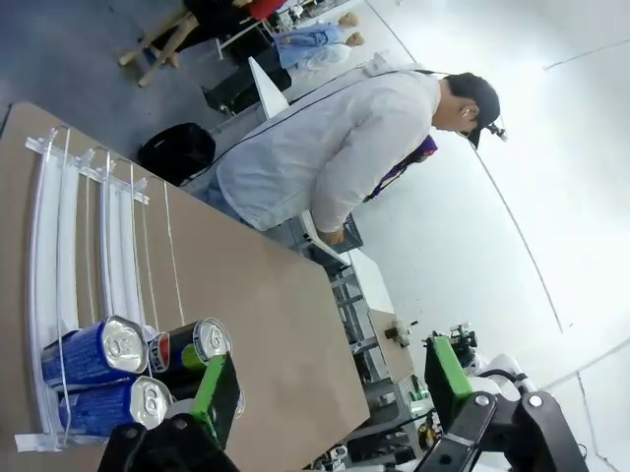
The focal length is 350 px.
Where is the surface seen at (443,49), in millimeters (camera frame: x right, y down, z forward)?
(1873, -3159, 4673)

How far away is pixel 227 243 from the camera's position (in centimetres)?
77.9

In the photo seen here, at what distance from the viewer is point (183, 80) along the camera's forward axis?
2.858m

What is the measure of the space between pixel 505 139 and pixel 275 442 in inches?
194.76

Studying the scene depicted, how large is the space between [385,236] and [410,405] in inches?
115.26

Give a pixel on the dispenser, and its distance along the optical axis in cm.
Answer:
[69,226], 38.4 cm

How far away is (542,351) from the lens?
12.538ft

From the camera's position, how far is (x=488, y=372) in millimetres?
1011

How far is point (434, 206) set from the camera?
16.227ft

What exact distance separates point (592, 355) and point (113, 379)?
498.8 centimetres

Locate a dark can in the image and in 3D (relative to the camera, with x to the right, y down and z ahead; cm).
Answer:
(192, 346), at (-13.5, 9.6, 34.4)

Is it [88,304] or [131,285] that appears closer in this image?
[88,304]

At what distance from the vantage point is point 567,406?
347.1 centimetres

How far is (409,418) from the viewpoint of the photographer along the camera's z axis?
251.6cm

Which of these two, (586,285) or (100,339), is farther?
(586,285)

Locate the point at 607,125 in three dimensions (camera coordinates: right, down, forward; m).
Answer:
(4.031, -1.813, 3.634)

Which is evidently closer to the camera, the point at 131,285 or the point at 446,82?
the point at 131,285

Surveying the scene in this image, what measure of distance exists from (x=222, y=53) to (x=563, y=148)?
4.776 m

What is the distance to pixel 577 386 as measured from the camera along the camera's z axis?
347.6 centimetres
